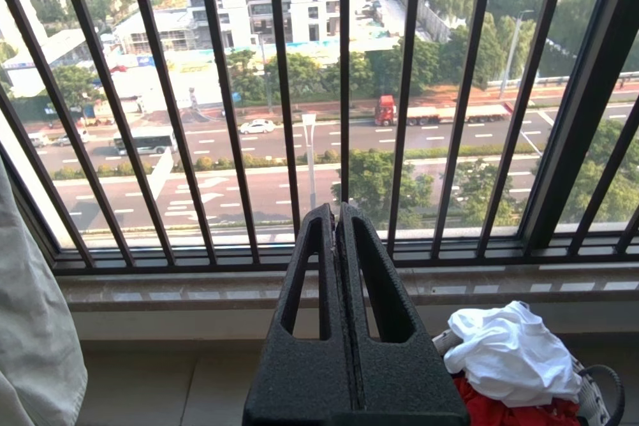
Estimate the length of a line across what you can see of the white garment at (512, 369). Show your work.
True size ≈ 22.4 cm
Edges: (507, 304), (515, 406)
Size in the image = √((515 − 507)² + (406 − 304)²) = 102 px
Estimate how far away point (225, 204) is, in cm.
111.0
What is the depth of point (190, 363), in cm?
131.9
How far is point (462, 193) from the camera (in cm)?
106.9
